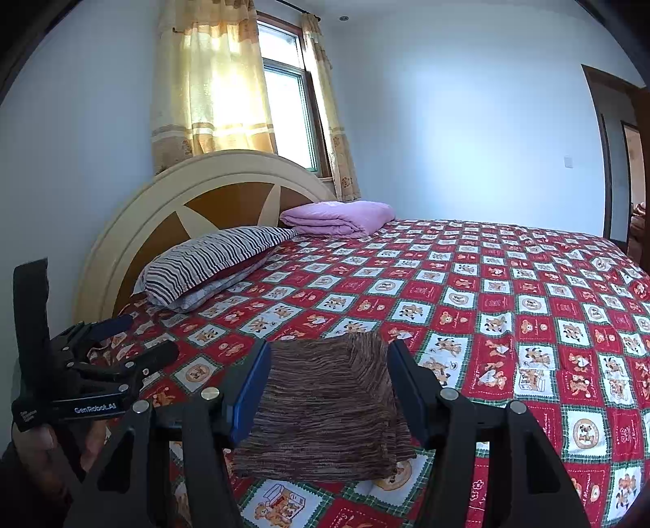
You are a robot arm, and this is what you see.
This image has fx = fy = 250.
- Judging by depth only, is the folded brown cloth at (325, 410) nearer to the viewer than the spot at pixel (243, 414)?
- No
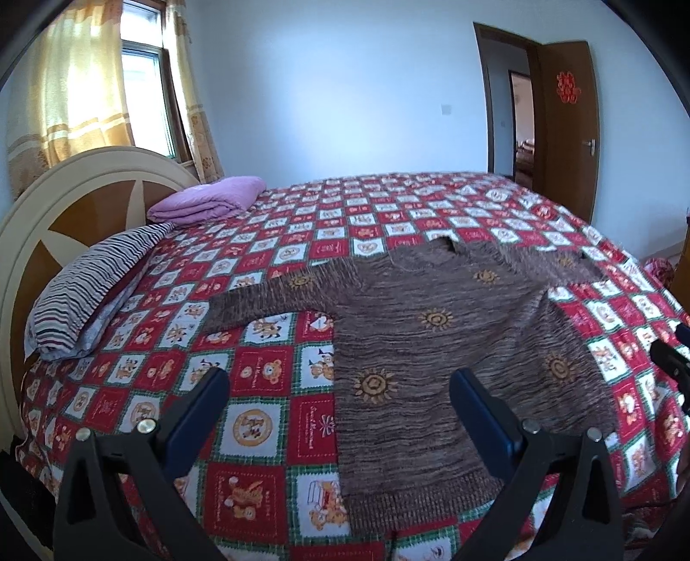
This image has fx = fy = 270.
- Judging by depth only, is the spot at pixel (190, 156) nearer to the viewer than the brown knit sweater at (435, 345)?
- No
